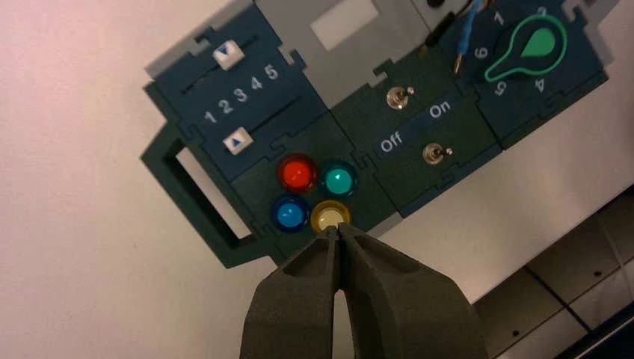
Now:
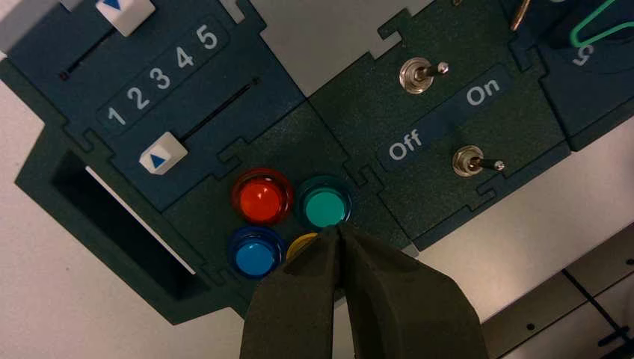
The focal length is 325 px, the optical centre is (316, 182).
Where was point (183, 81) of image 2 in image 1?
[254, 97]
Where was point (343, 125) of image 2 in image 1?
[351, 127]
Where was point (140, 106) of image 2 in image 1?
[226, 111]
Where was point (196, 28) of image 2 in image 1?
[264, 66]
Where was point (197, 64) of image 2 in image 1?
[263, 87]
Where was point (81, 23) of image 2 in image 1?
[199, 62]
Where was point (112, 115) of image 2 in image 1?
[207, 116]
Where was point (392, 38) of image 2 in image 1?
[381, 75]
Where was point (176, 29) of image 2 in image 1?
[253, 66]
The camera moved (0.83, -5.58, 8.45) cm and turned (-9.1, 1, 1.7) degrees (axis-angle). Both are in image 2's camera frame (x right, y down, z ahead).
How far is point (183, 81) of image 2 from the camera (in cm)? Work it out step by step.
Match in image 1: (254, 97)
Lens distortion: small
With the camera's turn undone = (254, 97) rotated by (9.1, -1, -1.7) degrees = (241, 41)
Disparity in x = 241 - 183 = 58 px
Pixels from centre = 241 - 316 = -75 px
Depth = (focal length * move right - pixels from centre * move ahead) / disparity = (325 * 0.83 - (-75) * 8.45) / 58 = (269.75 - (-633.75)) / 58 = 903.5 / 58 = 15.6 cm
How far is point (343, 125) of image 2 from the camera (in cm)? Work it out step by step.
Match in image 1: (351, 127)
Lens distortion: small
With the camera's turn undone = (351, 127) rotated by (9.1, -1, -1.7) degrees = (344, 71)
Disparity in y = 71 - 125 = -54 px
Pixels from centre = 71 - 182 = -111 px
Depth = (focal length * move down - pixels from centre * move ahead) / disparity = (325 * (-5.58) - (-111) * 8.45) / (-54) = (-1813.5 - (-937.95)) / (-54) = -875.55 / (-54) = 16.2 cm
